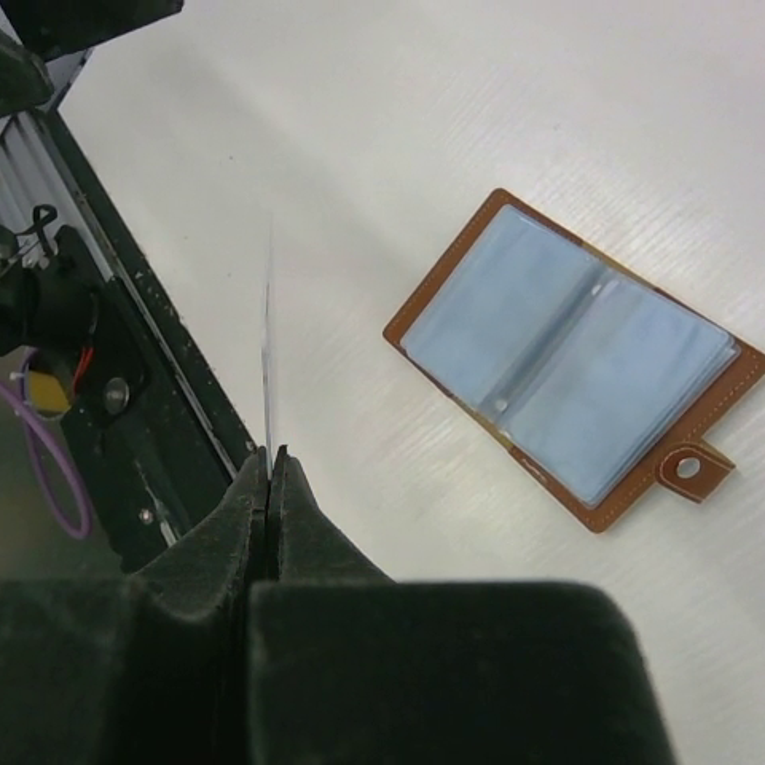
I'd like the distance from the camera to the card holder.
A) 0.45 m
B) 0.29 m
C) 0.19 m
D) 0.12 m
B
Can the hand, opened 0.18 m, get around the card holder?
A) No
B) Yes
B
How long is the card holder, measured along its longest visible side?
A) 0.06 m
B) 0.17 m
C) 0.03 m
D) 0.10 m
B
